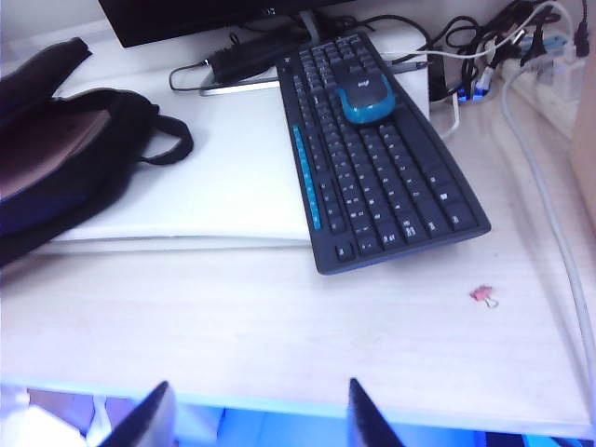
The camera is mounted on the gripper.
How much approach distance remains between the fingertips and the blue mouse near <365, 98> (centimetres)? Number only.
38.7
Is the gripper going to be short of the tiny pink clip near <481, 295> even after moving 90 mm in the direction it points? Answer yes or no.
Yes.
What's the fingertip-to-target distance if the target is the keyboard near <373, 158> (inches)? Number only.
13.8
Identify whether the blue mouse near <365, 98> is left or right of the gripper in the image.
right
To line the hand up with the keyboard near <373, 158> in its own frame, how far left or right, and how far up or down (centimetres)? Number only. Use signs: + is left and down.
(-7.2, 8.5)
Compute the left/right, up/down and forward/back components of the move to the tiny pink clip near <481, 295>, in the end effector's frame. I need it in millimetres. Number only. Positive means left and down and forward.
(-160, 167, 224)
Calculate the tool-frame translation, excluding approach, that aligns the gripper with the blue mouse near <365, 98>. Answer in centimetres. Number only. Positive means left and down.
(-6.6, 4.0)
